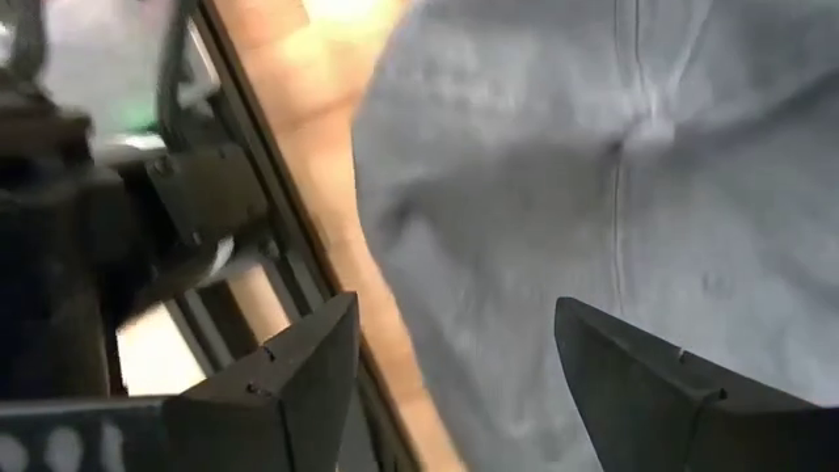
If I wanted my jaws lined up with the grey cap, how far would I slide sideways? right 2.1 in
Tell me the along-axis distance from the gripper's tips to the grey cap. 2.4 in
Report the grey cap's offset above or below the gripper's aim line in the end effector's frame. up 1.5 in
